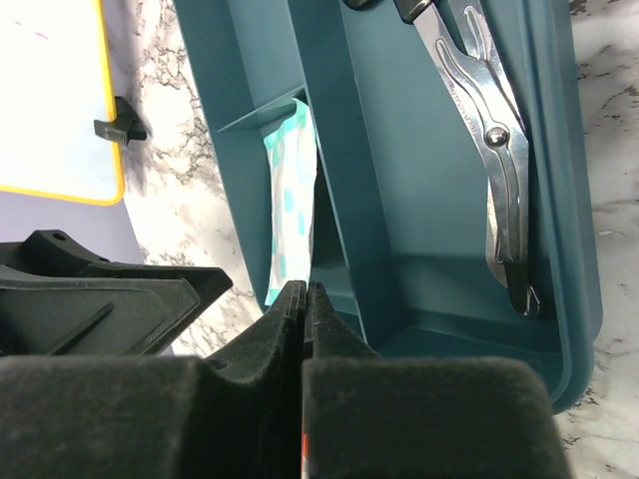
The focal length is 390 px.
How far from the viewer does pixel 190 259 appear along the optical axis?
36.2cm

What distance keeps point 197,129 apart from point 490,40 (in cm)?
21.0

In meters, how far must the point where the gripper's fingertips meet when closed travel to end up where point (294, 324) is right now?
0.05

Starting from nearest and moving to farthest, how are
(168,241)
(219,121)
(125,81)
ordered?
(219,121), (125,81), (168,241)

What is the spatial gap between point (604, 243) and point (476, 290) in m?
0.04

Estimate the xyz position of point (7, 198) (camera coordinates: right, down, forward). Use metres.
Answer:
(-0.364, -0.051, 0.447)

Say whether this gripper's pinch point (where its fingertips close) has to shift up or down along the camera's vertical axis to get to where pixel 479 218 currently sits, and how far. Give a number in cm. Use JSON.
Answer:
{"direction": "up", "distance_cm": 2.7}

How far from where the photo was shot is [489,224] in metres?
0.12

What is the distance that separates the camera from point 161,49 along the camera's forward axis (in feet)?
0.90

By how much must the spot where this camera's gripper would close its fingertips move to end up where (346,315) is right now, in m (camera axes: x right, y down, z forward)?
(0.018, 0.017, 0.048)

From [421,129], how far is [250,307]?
0.661 ft

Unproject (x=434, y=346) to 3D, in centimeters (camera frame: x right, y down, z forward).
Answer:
(4.2, 4.0, 14.8)

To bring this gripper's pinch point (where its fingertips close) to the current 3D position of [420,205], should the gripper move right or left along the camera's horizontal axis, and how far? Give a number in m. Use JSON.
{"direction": "right", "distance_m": 0.042}

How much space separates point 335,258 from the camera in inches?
7.61

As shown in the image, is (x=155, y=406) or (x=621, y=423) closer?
(x=155, y=406)

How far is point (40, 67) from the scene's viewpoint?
0.30 meters

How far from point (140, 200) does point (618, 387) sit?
43.8 centimetres

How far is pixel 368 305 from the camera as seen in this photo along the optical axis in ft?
0.51

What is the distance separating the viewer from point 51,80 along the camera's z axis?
1.017ft

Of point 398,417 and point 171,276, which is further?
point 171,276

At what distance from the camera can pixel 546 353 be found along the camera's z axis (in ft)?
0.40

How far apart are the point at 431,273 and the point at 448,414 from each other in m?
0.12

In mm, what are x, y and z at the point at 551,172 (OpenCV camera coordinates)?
(49, -15, 83)

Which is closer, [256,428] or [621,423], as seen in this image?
[256,428]

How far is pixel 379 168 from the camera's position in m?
0.15

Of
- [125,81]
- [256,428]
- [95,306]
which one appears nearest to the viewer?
[256,428]

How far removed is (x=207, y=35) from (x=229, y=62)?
15 millimetres
